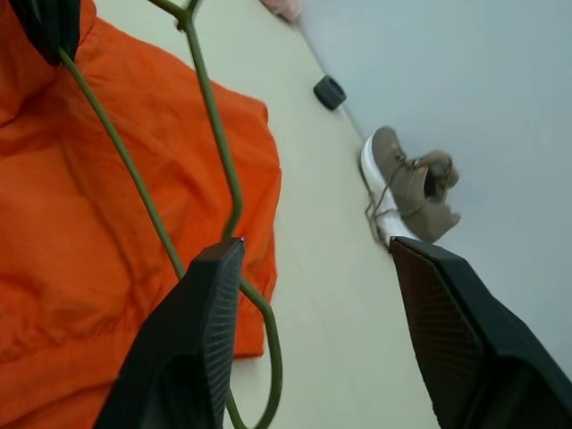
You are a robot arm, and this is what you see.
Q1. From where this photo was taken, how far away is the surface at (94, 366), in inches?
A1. 7.2

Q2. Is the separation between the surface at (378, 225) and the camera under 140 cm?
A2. yes

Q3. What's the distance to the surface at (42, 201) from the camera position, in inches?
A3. 8.1

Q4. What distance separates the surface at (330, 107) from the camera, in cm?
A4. 69.6

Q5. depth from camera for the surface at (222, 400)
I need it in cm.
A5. 7.3

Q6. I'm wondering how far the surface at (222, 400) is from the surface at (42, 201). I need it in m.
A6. 0.189

